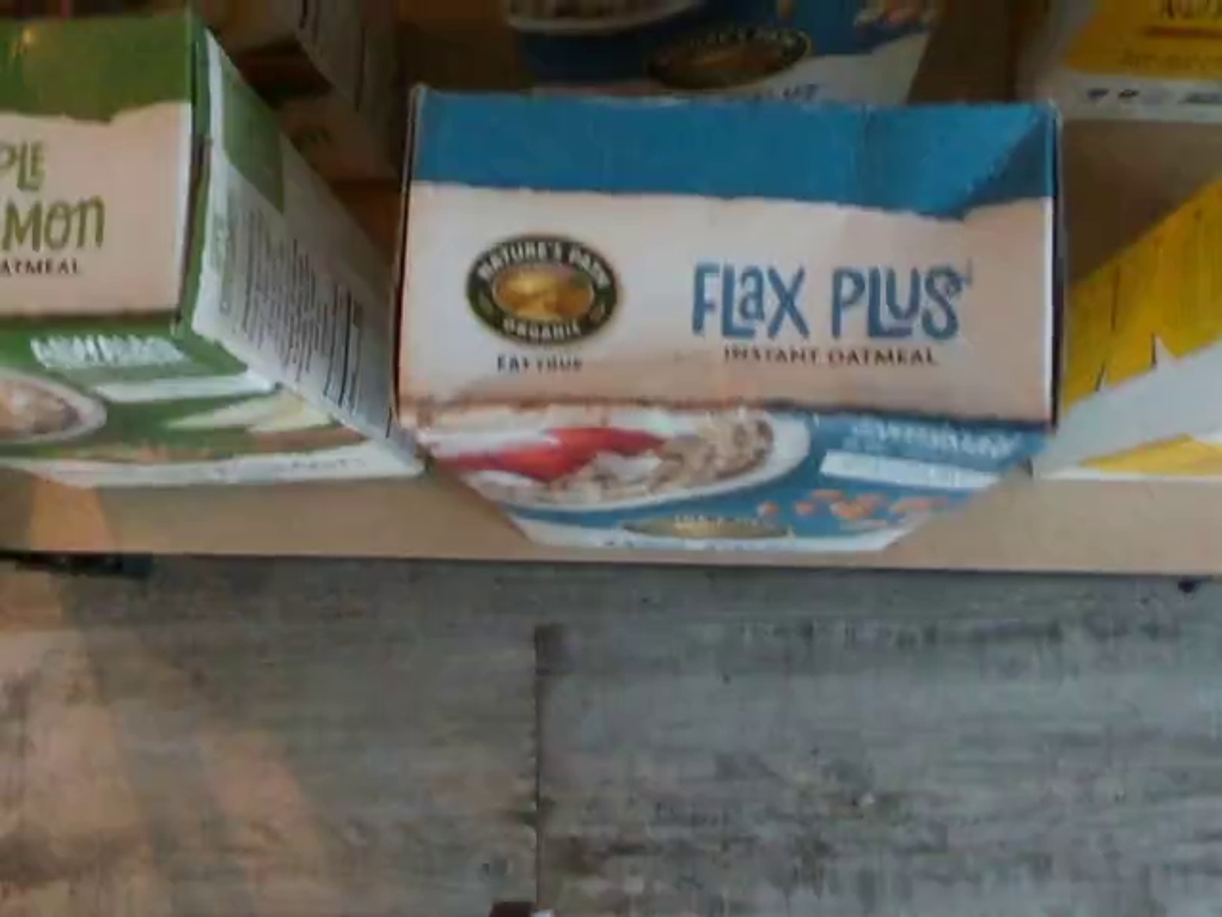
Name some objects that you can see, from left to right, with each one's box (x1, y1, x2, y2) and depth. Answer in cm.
green oatmeal box: [0, 13, 420, 485]; 22.1 cm
blue oatmeal box: [399, 92, 1062, 550]; 22.0 cm
blue oatmeal box: [506, 0, 939, 103]; 33.3 cm
yellow box: [1020, 0, 1222, 122]; 37.0 cm
yellow box: [1037, 181, 1222, 481]; 30.5 cm

